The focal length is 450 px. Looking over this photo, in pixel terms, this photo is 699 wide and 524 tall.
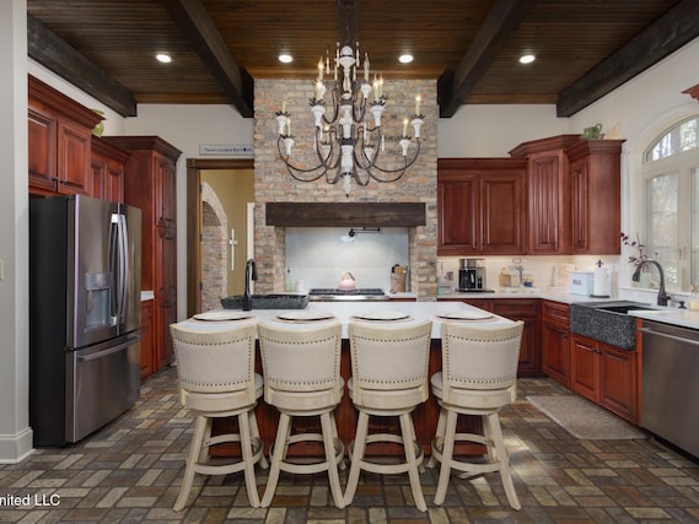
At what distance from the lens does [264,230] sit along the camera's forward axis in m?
5.12

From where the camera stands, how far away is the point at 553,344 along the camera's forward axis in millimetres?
4731

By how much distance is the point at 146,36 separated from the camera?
4053 mm

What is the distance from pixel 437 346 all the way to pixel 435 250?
2499 mm

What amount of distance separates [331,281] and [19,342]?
11.2 feet

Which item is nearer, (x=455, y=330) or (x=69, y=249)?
(x=455, y=330)

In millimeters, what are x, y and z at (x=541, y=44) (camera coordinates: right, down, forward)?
(1804, -2047, 4295)

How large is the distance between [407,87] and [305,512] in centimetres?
439

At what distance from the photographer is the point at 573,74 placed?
5.01 m

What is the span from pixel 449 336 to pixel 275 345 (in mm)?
880

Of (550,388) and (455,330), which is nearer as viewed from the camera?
(455,330)

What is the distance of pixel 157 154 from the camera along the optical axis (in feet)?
16.7

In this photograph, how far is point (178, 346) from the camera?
2.30 m

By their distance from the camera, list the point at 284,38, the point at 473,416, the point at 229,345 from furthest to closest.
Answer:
1. the point at 284,38
2. the point at 473,416
3. the point at 229,345

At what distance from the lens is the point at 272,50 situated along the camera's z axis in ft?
14.7

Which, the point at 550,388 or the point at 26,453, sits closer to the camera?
the point at 26,453

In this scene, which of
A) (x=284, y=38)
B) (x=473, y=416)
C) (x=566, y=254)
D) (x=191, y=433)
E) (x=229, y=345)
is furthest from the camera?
(x=566, y=254)

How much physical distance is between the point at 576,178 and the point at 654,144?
75 cm

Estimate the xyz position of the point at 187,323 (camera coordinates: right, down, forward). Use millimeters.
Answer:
(-946, 359, 2641)

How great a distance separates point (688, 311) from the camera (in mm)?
3460

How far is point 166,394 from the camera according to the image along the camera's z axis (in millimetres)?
4311

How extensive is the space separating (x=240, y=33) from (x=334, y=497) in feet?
12.6

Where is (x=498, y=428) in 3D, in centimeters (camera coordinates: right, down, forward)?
(79, 88, 241)
